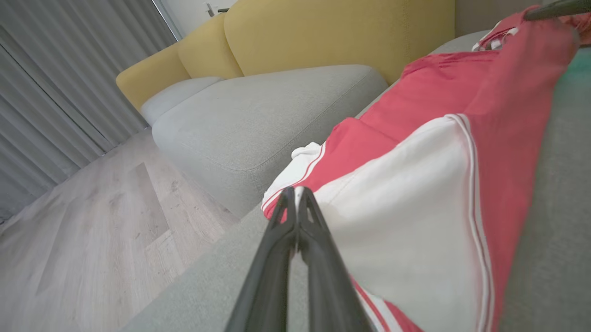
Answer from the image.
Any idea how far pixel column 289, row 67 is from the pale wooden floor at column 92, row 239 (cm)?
141.3 centimetres
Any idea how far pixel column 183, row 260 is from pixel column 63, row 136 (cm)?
293.6 centimetres
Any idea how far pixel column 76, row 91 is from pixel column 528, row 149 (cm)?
366.6 centimetres
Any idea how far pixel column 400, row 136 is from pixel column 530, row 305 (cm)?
20.8 centimetres
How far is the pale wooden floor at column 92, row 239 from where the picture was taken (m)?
1.215 metres
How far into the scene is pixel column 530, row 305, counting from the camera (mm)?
128 millimetres
